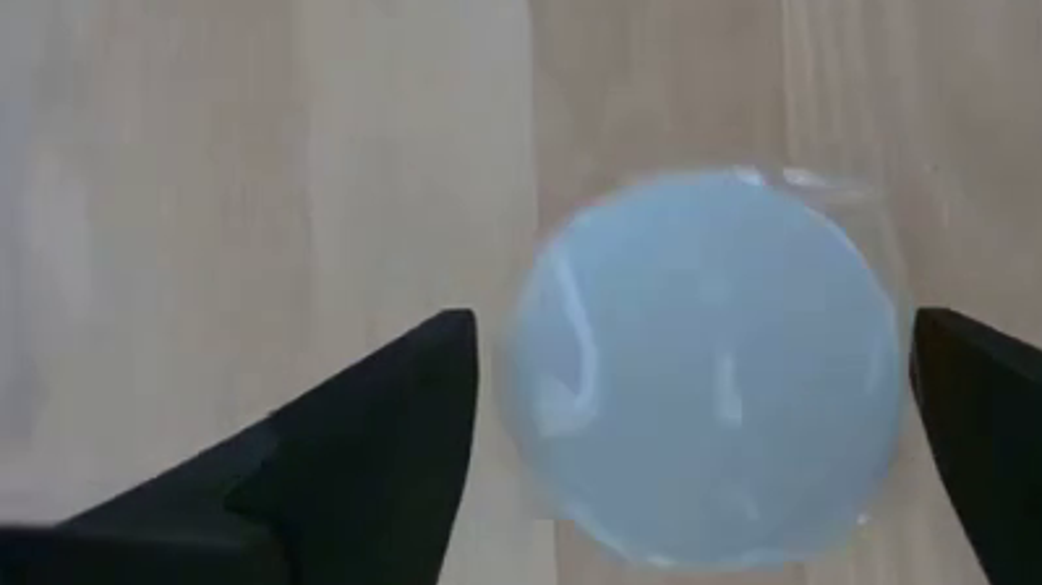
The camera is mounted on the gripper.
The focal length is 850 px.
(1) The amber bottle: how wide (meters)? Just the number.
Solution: 0.044
